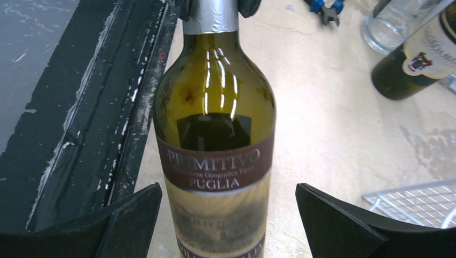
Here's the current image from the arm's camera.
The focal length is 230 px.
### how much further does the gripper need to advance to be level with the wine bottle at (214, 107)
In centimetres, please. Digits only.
0.6

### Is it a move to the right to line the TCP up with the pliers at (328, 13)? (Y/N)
Y

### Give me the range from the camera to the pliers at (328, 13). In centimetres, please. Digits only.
39.3

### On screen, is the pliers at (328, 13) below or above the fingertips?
above

